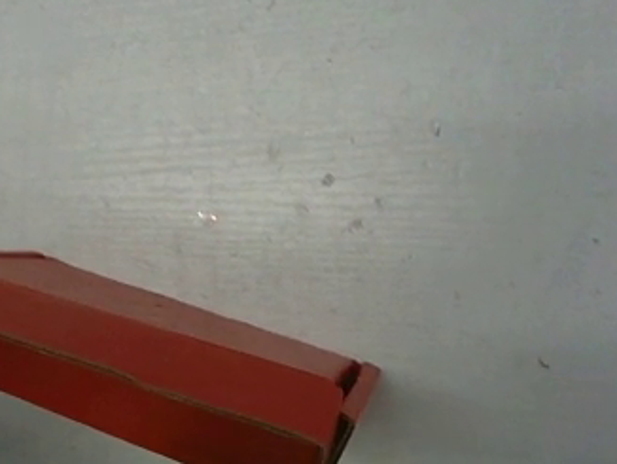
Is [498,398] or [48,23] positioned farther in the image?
[48,23]

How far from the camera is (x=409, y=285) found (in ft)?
0.80

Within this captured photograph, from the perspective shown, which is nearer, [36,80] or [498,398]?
[498,398]

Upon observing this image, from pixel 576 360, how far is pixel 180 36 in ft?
0.54

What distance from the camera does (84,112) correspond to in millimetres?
262

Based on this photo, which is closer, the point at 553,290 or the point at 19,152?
the point at 553,290

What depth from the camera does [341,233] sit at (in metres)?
0.25

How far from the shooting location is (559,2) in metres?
0.24

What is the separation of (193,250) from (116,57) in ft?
0.25

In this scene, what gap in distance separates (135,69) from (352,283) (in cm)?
10.7

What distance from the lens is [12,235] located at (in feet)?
0.87

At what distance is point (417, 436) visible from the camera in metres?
0.24

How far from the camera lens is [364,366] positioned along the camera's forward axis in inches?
9.40

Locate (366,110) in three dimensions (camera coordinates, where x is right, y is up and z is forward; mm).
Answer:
(18, 39, 248)

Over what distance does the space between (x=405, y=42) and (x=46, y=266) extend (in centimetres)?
14.1

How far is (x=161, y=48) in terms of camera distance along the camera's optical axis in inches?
10.21

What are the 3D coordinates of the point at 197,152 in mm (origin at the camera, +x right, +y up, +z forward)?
(-38, 27, 255)

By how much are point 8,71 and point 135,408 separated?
0.15 metres

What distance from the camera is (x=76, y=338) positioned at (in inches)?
6.94

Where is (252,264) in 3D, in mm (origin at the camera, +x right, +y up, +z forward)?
(-19, -11, 250)

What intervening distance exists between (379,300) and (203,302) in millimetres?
59
